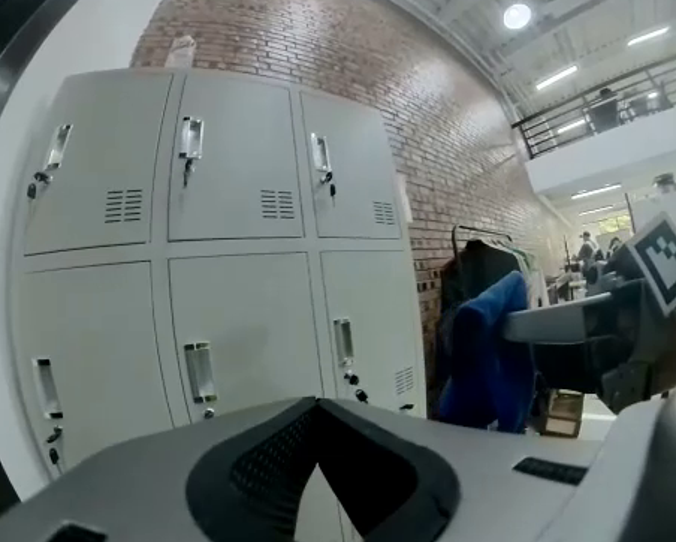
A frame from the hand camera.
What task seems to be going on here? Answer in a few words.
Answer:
Handling a blue cloth near lockers
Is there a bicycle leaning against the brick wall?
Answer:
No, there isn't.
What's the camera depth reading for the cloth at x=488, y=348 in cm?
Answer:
About 15.9 centimetres
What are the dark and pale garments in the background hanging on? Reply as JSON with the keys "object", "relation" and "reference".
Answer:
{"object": "garments", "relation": "on", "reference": "clothes rack"}
